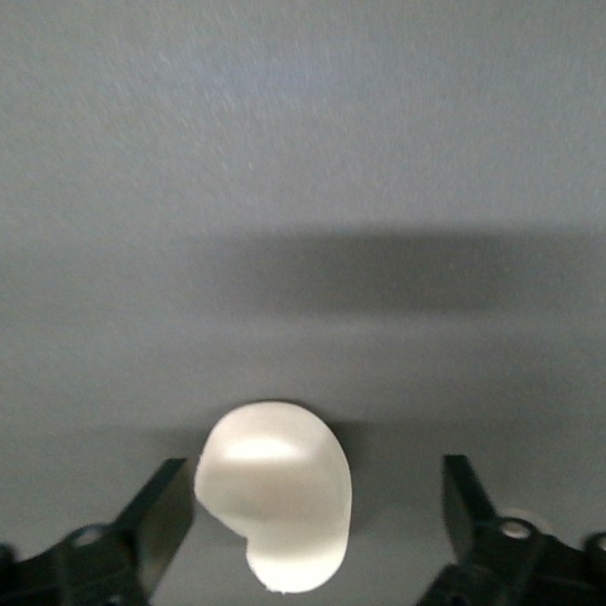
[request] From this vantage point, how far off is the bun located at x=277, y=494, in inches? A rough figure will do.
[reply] It's 6 inches away.
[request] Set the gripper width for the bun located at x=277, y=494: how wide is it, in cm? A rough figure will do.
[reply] Somewhere near 4 centimeters.
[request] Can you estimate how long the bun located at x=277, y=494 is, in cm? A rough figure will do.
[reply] I make the bun located at x=277, y=494 about 6 centimeters.
